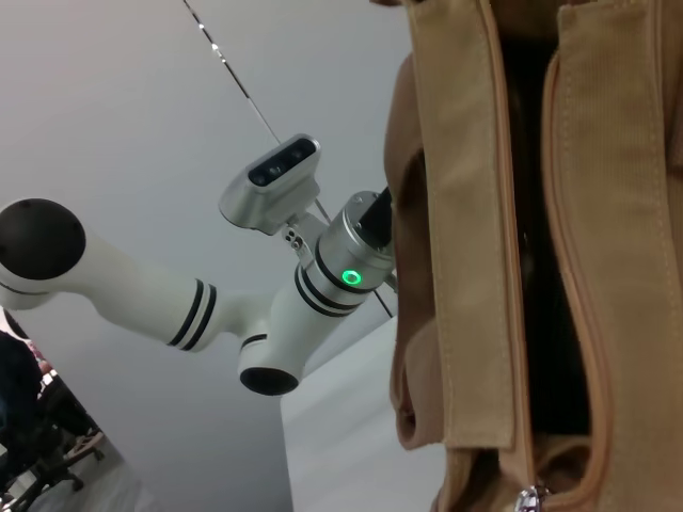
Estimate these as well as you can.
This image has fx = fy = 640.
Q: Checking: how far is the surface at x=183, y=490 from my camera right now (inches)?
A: 34.0 inches.
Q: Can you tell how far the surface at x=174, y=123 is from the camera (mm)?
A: 822 millimetres.
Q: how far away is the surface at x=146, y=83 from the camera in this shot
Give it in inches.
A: 32.0 inches.
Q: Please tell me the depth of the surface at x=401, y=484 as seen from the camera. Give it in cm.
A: 53.5 centimetres.
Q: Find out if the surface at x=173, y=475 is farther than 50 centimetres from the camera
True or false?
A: True.
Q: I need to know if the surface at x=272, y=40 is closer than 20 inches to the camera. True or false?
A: False.
